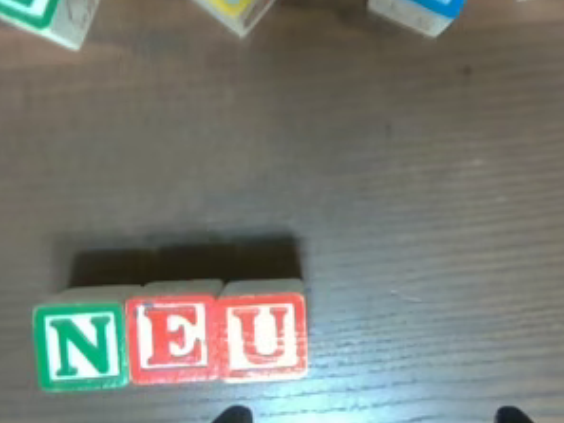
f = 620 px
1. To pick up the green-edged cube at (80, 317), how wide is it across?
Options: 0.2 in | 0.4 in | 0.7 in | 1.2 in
1.2 in
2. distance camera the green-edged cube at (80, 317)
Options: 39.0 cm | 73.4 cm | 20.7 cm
20.7 cm
